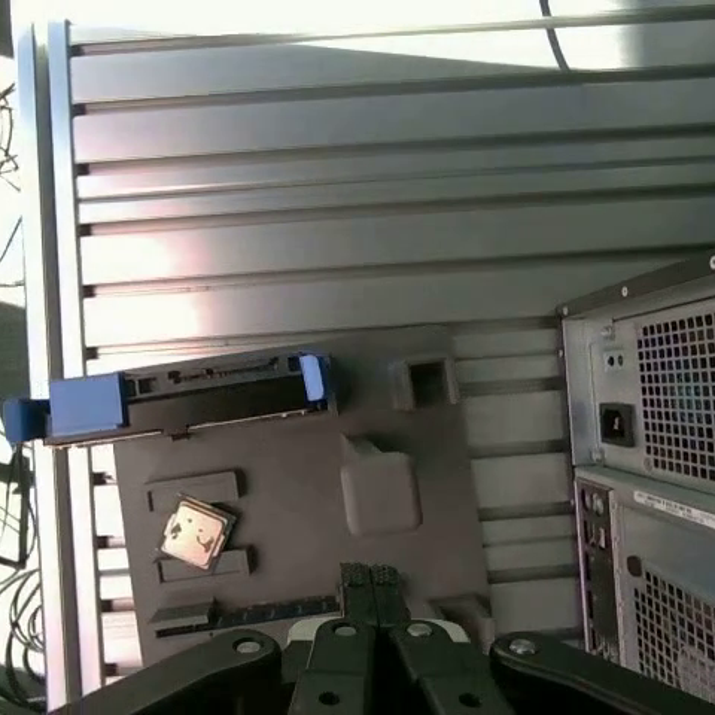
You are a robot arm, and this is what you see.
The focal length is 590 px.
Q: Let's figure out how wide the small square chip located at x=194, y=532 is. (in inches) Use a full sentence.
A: Side to side, the width of the small square chip located at x=194, y=532 is about 1.4in.
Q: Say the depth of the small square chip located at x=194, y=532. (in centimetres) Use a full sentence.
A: The small square chip located at x=194, y=532 lies at roughly 35.0cm from the camera.
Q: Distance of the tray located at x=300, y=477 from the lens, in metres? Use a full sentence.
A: The distance from the camera to the tray located at x=300, y=477 is 0.364m.
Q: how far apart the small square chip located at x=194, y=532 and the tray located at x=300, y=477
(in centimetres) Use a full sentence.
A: The direct distance between the small square chip located at x=194, y=532 and the tray located at x=300, y=477 works out to 7.1cm.
